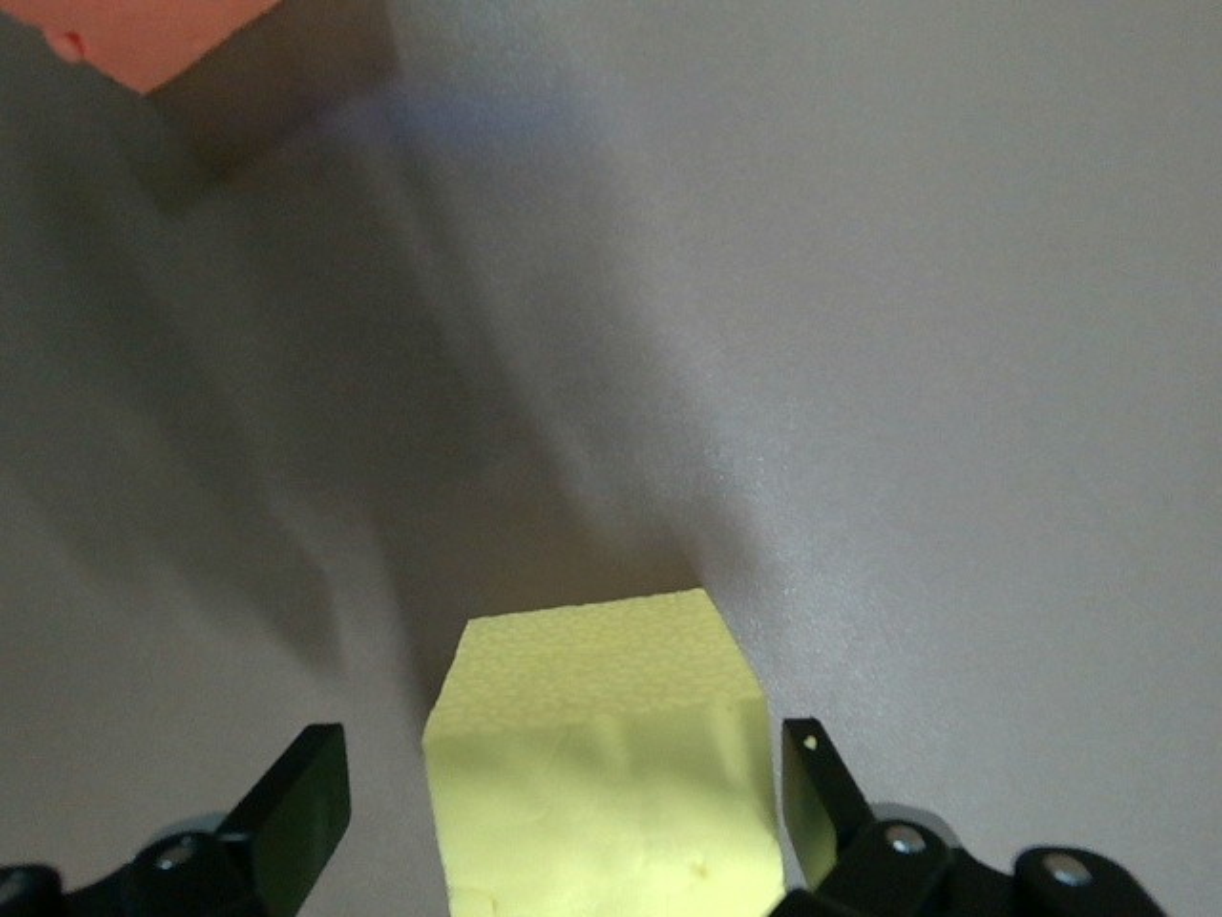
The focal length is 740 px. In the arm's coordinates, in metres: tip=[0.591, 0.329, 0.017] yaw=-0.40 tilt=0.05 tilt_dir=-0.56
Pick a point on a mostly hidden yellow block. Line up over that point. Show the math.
Mostly hidden yellow block: pixel (602, 767)
Going straight down, the gripper lands at: (567, 730)
Offset right in the picture ≈ 0.006 m
Offset up in the picture ≈ 0.013 m, after correcting for the viewing angle (in raw pixels, the point is below the landing spot)
Picture right, in the arm's axes = (cos(yaw), sin(yaw)) = (cos(-0.40), sin(-0.40)) = (0.921, -0.389)
Picture up, in the arm's axes = (-sin(yaw), cos(yaw)) = (0.389, 0.921)
Move = offset right · picture right + offset up · picture up = 0.006 · (0.921, -0.389) + 0.013 · (0.389, 0.921) = (0.011, 0.010) m
Goal = tip + move = (0.591, 0.329) + (0.011, 0.010) = (0.602, 0.339) m
Length of the move = √(0.011² + 0.010²) = 0.015 m
Lined up to begin with (within 0.02 m)? 0.015 < 0.02, so yes
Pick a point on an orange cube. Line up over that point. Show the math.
Orange cube: pixel (165, 39)
Going straight down, the gripper lands at: (567, 730)
Offset right in the picture ≈ -0.078 m
Offset up in the picture ≈ 0.147 m
Picture right, in the arm's axes = (cos(yaw), sin(yaw)) = (cos(-0.40), sin(-0.40)) = (0.921, -0.389)
Picture up, in the arm's axes = (-sin(yaw), cos(yaw)) = (0.389, 0.921)
Move = offset right · picture right + offset up · picture up = -0.078 · (0.921, -0.389) + 0.147 · (0.389, 0.921) = (-0.015, 0.166) m
Goal = tip + move = (0.591, 0.329) + (-0.015, 0.166) = (0.576, 0.495) m
Length of the move = √((-0.015)² + 0.166²) = 0.167 m
Lined up to begin with (within 0.02 m)? 0.167 ≥ 0.02, so no
